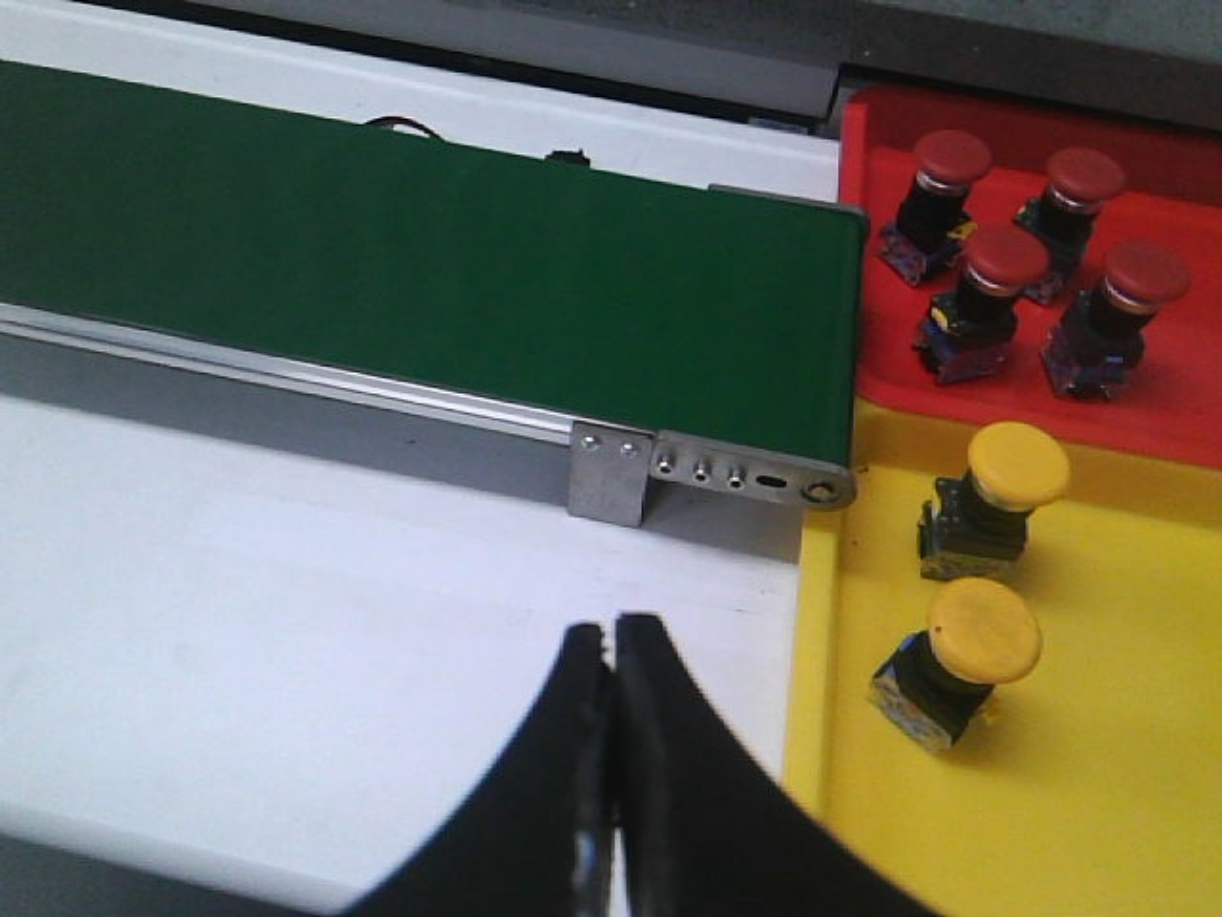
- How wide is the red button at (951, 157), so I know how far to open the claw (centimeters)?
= 3.6
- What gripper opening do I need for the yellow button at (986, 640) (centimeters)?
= 3.7
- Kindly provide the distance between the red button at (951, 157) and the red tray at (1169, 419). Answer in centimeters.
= 17.1
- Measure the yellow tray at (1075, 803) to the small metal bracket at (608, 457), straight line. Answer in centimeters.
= 22.3
